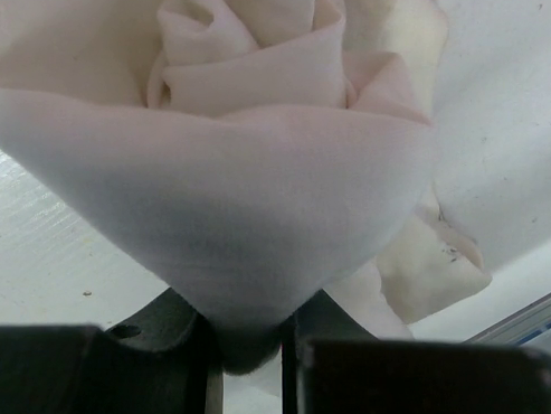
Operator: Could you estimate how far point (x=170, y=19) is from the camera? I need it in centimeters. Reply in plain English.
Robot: Measured from the camera, point (x=170, y=19) is 10.6 cm away.
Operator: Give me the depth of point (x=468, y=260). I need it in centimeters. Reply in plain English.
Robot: Measured from the camera, point (x=468, y=260) is 23.0 cm away.
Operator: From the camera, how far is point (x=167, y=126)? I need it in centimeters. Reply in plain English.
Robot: Point (x=167, y=126) appears at a camera distance of 9.4 cm.
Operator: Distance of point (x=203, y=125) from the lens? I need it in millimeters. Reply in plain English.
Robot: Measured from the camera, point (x=203, y=125) is 95 mm away.
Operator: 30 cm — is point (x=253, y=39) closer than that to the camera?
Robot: Yes
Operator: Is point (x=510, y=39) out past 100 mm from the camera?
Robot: Yes
